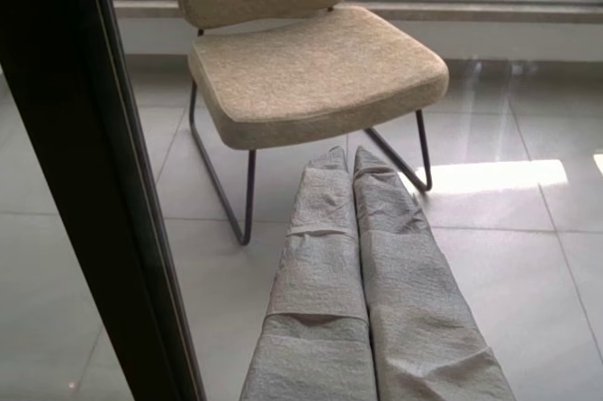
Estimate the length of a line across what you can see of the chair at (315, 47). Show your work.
Real size ≈ 60.9 cm
Opposite edges: (188, 65), (409, 35)
Apparent size = √((409 − 188)² + (65 − 35)²) = 223 px
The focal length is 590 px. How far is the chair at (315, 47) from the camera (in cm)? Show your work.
Distance = focal length × real size ÷ apparent size = 590 × 60.9 ÷ 223 = 161.1 cm
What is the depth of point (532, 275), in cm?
148.1
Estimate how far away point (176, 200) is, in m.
1.725
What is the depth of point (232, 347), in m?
1.363
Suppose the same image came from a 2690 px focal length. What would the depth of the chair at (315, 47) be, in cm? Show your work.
Distance = focal length × real size ÷ apparent size = 2690 × 60.9 ÷ 223 = 734.6 cm
